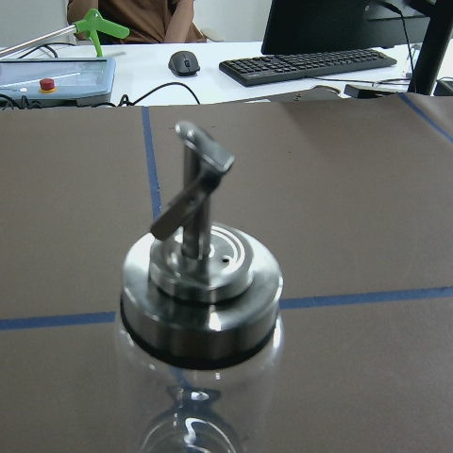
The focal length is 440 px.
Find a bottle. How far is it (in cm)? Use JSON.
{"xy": [199, 327], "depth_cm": 12.3}
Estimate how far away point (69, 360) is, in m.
0.30
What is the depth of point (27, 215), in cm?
43.6
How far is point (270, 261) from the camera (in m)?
0.14
